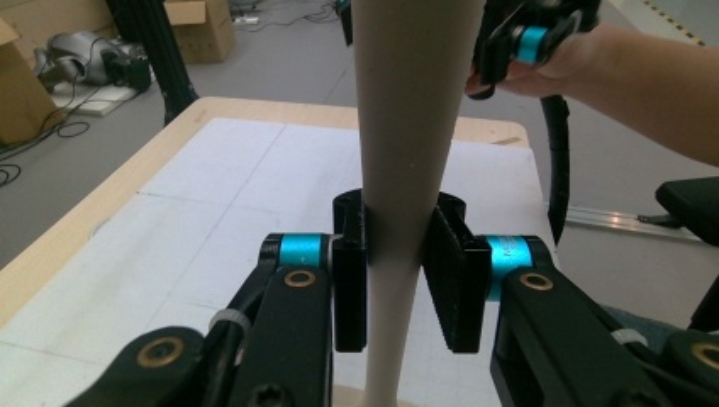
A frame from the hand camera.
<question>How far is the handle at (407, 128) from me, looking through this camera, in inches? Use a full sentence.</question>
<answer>Looking through the camera, the handle at (407, 128) is about 2.7 inches away.</answer>
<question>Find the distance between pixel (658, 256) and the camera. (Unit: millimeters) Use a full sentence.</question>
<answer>Pixel (658, 256) lies at roughly 1189 millimeters from the camera.</answer>
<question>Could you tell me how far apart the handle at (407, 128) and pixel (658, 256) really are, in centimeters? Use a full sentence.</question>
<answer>In the real scene, the handle at (407, 128) and pixel (658, 256) are separated by 149.2 centimeters, point to point.</answer>
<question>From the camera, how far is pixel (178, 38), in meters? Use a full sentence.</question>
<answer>The range from the camera to pixel (178, 38) is 2.277 meters.</answer>
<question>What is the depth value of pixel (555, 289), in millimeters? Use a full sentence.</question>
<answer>The distance from the camera to pixel (555, 289) is 68 millimeters.</answer>
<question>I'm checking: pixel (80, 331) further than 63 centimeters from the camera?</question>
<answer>No.</answer>
